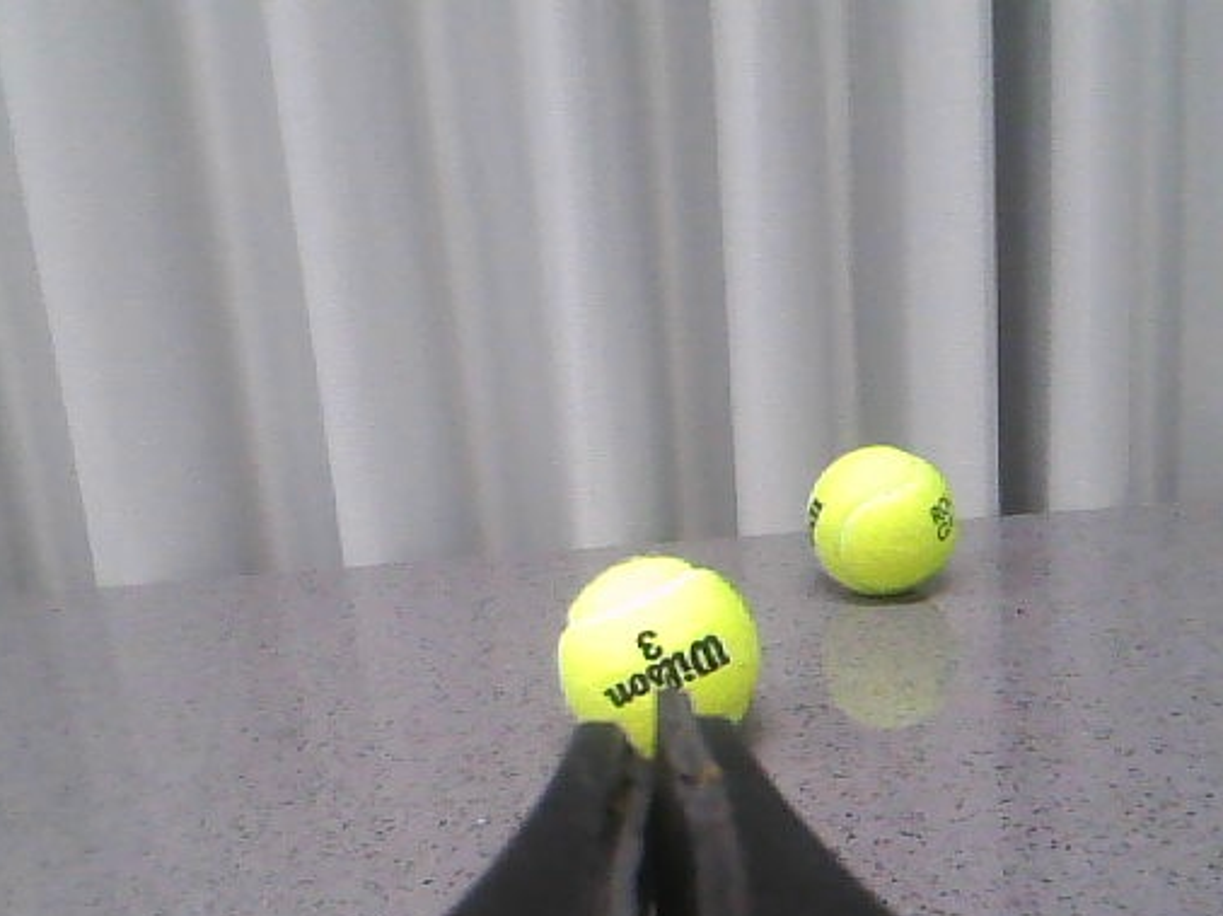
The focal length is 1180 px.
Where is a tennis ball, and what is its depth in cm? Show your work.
Location: (658, 622)
Endpoints: (564, 688), (749, 611)
Size in the image = √((749 − 564)² + (688 − 611)²) = 200 px
Physical size ≈ 6.6 cm
Depth = focal length × physical size / size in the image = 1180 × 6.6 / 200 = 38.9 cm
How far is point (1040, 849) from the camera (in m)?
0.324
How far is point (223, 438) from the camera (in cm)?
67.9
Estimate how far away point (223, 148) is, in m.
0.636
